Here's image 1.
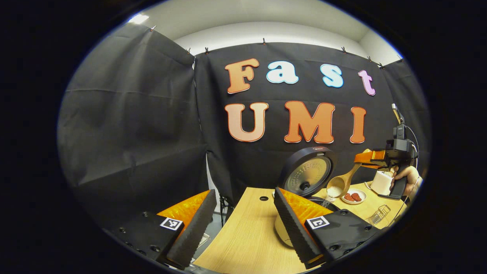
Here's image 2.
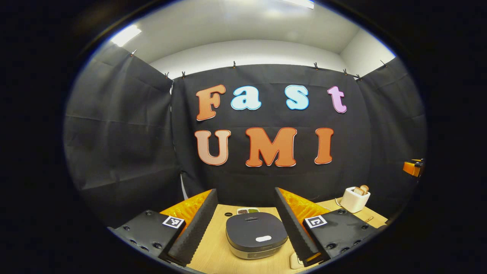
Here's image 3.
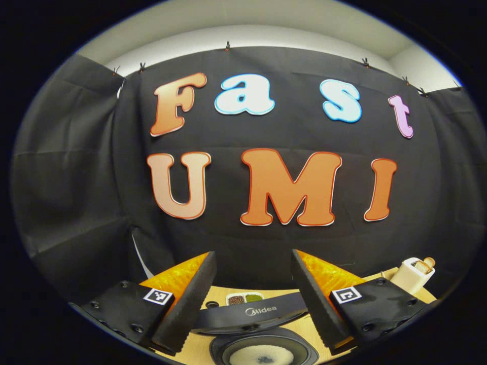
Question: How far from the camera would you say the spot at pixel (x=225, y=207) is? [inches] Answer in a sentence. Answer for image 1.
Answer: The distance between the lens and the spot at pixel (x=225, y=207) is 46.0 inches.

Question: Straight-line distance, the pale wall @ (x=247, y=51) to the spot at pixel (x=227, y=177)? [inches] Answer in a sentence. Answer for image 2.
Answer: The vector from the pale wall @ (x=247, y=51) to the spot at pixel (x=227, y=177) has a length of 54.6 inches.

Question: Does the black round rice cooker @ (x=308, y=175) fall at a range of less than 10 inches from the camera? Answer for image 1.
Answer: No

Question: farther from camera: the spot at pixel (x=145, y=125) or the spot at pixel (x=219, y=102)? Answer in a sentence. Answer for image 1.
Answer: Of the spot at pixel (x=145, y=125) and the spot at pixel (x=219, y=102), the more distant from the viewpoint is the spot at pixel (x=219, y=102).

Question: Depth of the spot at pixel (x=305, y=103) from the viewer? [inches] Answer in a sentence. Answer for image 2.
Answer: Measured from the camera, the spot at pixel (x=305, y=103) is 32.2 inches away.

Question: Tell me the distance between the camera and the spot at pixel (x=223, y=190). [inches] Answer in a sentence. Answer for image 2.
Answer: From where the picture was taken, the spot at pixel (x=223, y=190) is about 35.9 inches away.

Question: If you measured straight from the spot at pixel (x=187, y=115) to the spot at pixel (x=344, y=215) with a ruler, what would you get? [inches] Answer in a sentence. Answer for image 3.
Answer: A straight line from the spot at pixel (x=187, y=115) to the spot at pixel (x=344, y=215) would be 30.9 inches long.

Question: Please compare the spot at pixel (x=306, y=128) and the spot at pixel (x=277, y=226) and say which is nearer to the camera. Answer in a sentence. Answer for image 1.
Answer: Comparing the spot at pixel (x=306, y=128) with the spot at pixel (x=277, y=226), the nearer to the camera is the spot at pixel (x=277, y=226).

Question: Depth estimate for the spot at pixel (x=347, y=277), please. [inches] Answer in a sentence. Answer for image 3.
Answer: From the lens, the spot at pixel (x=347, y=277) is about 2.9 inches away.

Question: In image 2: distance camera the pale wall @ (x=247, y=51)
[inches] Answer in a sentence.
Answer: Along the camera's viewing axis, the pale wall @ (x=247, y=51) is 37.9 inches out.

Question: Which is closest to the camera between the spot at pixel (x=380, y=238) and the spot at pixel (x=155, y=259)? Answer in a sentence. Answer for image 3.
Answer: Between the spot at pixel (x=380, y=238) and the spot at pixel (x=155, y=259), the one closer to the camera is the spot at pixel (x=380, y=238).

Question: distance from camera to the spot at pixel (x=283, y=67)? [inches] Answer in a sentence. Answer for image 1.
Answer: The spot at pixel (x=283, y=67) lies at roughly 30.2 inches from the camera.

